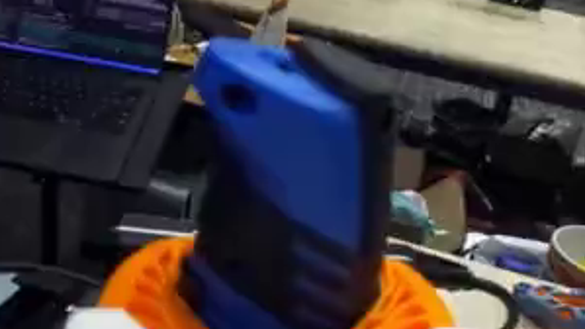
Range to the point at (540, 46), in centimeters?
239.1 centimeters or so.
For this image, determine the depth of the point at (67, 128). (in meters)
0.993 meters or so.
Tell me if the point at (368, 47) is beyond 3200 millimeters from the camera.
no
